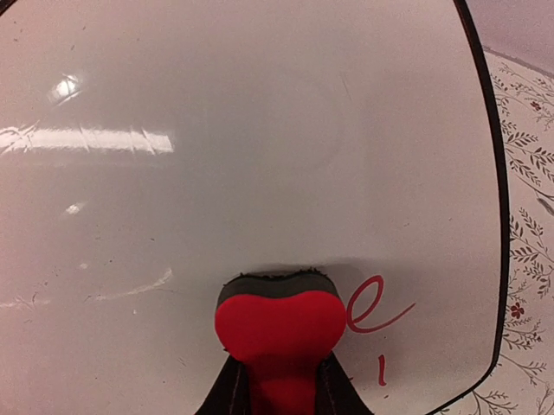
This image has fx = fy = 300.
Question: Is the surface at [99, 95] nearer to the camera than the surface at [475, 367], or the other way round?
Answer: surface at [99, 95]

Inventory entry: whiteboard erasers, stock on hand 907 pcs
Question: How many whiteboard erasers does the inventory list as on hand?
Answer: 907 pcs

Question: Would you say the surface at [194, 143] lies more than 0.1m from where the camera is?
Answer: Nope

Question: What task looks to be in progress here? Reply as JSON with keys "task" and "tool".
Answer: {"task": "wiping marker writing off a whiteboard", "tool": "eraser"}

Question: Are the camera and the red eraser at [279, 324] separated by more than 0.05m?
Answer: Yep

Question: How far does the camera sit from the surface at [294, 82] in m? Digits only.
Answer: 0.082

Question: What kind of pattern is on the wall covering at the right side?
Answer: It has a floral pattern of thin leafy sprigs with small reddish flowers on a pale background.

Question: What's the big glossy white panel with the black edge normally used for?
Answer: It's a whiteboard, normally used for writing or drawing with dry-erase markers.

